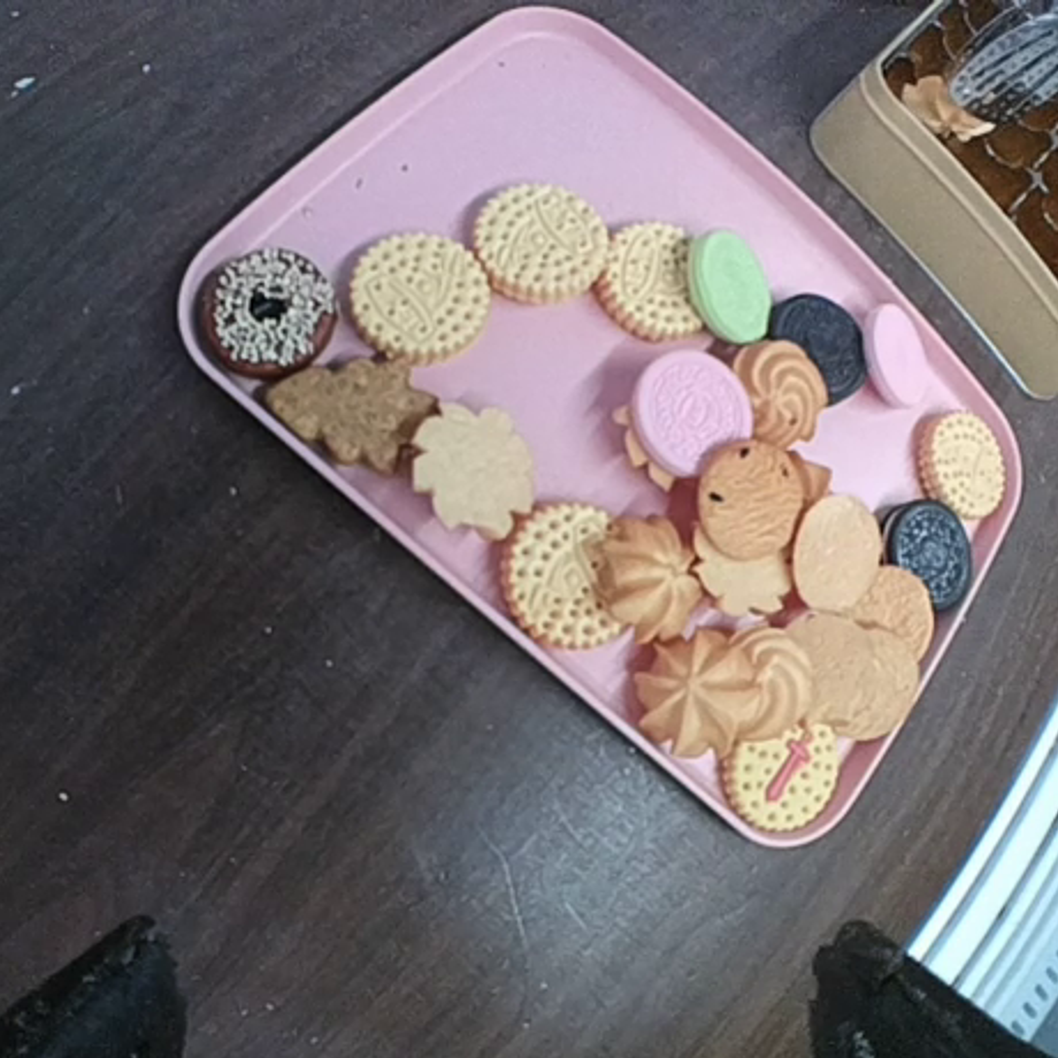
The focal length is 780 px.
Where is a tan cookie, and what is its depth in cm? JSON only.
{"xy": [419, 288], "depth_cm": 24.7}
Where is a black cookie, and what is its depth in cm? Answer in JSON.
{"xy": [808, 320], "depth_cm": 27.3}
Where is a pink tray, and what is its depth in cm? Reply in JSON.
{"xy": [543, 97], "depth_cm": 27.3}
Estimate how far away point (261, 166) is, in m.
0.253
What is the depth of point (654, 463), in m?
0.249
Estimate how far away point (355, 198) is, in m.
0.256
